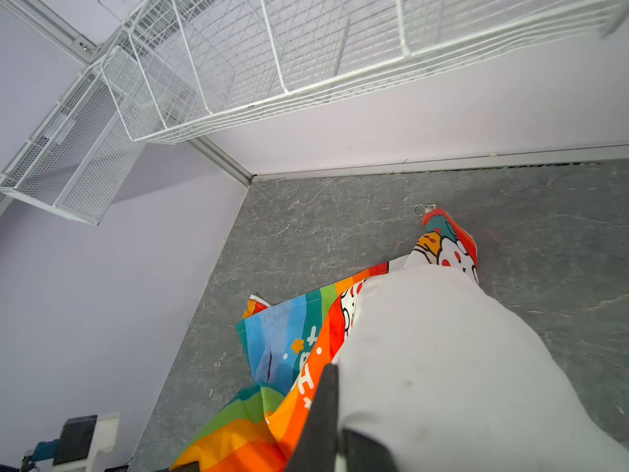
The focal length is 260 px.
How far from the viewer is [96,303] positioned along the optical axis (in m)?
0.610

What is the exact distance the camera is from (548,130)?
13.59 inches

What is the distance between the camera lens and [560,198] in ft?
1.081

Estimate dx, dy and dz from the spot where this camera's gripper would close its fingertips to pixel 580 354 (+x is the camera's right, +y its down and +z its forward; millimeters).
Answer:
(284, 74, 172)

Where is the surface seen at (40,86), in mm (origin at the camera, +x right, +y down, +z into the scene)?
(-491, -254, 519)

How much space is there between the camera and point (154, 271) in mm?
688

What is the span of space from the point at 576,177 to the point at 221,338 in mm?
687

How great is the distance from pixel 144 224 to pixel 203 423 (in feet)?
1.397

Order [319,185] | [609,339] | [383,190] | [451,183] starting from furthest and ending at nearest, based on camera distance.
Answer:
[319,185] → [383,190] → [451,183] → [609,339]

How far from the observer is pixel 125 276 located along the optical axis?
2.115 feet

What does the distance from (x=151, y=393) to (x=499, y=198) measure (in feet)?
2.794

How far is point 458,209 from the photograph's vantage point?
1.330 ft

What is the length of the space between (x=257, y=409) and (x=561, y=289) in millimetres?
413

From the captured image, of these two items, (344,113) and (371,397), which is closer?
(371,397)

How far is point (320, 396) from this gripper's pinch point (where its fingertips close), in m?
0.020

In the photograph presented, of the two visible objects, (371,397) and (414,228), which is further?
(414,228)

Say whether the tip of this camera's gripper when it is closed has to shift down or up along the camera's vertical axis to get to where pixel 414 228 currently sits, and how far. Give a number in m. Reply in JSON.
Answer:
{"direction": "up", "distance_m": 0.060}

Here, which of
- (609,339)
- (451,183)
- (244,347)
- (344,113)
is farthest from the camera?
(244,347)

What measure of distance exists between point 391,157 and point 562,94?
27.6cm

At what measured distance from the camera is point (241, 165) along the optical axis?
80.1 centimetres

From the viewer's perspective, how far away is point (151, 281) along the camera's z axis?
0.684 meters

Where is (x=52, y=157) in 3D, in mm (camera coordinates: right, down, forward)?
(-468, -134, 521)

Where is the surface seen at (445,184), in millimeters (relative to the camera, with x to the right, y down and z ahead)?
(227, -84, 434)

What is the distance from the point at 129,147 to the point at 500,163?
627 millimetres

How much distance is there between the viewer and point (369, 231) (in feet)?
1.606

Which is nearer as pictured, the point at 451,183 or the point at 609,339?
the point at 609,339

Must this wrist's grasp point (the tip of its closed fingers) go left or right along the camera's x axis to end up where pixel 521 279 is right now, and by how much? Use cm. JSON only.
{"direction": "right", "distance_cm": 26.3}
